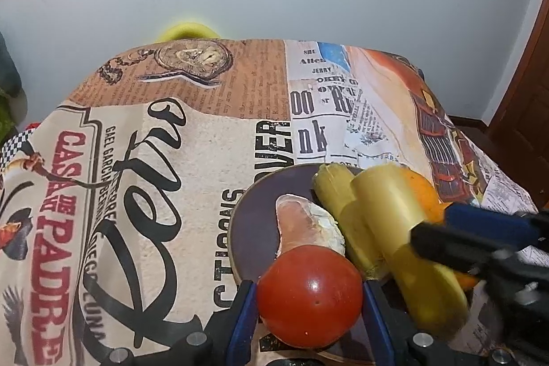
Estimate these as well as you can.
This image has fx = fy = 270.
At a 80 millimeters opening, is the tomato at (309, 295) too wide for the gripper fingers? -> no
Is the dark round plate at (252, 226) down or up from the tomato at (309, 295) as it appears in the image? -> up
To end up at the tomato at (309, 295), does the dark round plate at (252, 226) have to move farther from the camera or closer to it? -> closer
